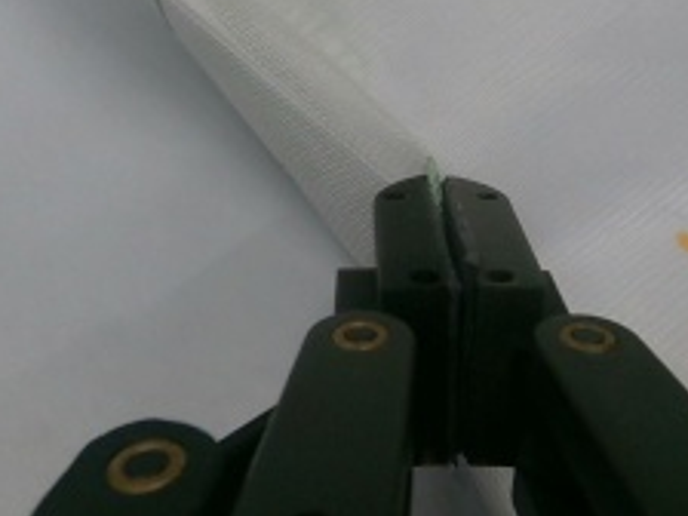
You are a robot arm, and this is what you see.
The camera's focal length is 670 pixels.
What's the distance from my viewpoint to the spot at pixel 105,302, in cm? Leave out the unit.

11.4

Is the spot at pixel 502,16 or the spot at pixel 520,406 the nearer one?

spot at pixel 520,406

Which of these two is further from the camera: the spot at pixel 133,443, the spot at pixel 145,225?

spot at pixel 145,225

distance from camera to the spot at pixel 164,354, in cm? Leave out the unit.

11.1

